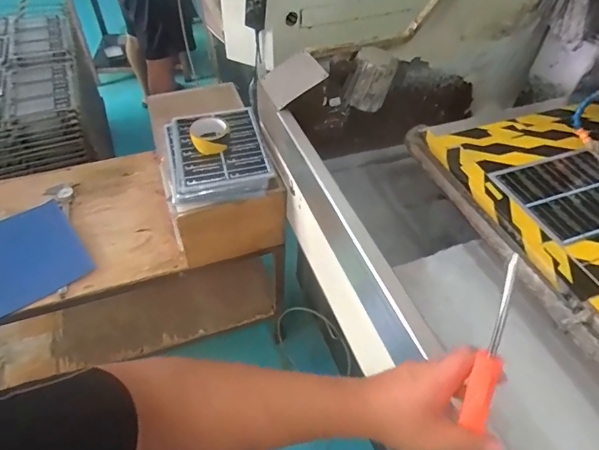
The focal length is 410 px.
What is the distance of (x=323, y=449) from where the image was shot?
50.63 inches

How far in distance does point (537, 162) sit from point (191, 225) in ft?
2.516

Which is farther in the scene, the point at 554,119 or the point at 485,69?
the point at 485,69

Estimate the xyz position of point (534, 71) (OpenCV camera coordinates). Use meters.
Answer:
(0.662, -0.433, 1.174)

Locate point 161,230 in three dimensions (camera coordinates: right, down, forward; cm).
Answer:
(-37.4, 1.4, 110.4)

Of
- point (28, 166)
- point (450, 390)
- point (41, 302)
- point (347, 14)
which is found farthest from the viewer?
point (347, 14)

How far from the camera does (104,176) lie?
119.9cm

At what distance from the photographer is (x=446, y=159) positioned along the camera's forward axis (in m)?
0.898

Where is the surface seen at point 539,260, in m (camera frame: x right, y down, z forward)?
(0.418, 0.060, 0.735)

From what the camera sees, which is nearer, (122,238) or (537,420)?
(537,420)

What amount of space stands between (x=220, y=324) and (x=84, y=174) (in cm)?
61.9

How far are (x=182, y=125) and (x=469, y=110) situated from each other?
0.869 metres

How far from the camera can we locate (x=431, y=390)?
14.41 inches

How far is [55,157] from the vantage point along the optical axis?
136.5cm

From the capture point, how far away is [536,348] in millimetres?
687

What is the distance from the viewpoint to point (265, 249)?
1.079m

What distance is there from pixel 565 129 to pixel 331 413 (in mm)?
915

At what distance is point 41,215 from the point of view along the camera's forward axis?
1.100m

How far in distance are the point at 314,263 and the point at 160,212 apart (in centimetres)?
49.7

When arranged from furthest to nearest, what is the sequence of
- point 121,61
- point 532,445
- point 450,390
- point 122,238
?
point 121,61 → point 122,238 → point 532,445 → point 450,390

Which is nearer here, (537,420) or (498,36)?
(537,420)

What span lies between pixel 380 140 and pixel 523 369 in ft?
2.330

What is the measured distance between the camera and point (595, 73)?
104.7 cm
